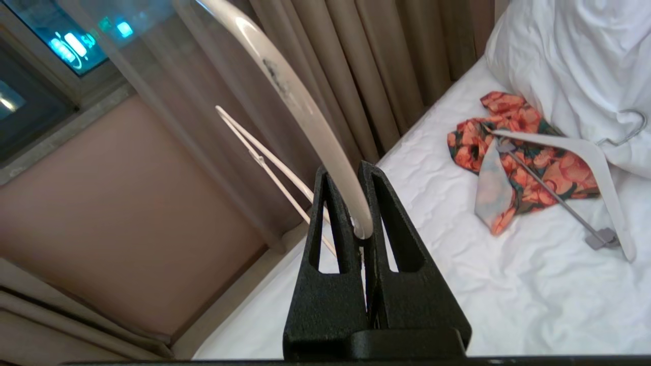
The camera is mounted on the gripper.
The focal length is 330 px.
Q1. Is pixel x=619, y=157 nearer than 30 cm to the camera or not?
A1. No.

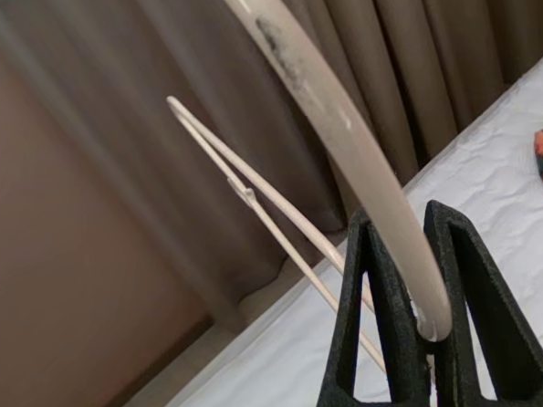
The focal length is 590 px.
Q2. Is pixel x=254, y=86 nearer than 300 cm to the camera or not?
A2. Yes.

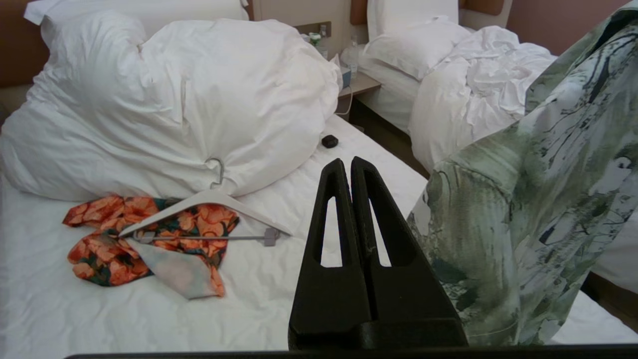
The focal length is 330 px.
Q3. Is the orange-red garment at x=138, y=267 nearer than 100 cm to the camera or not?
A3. Yes.

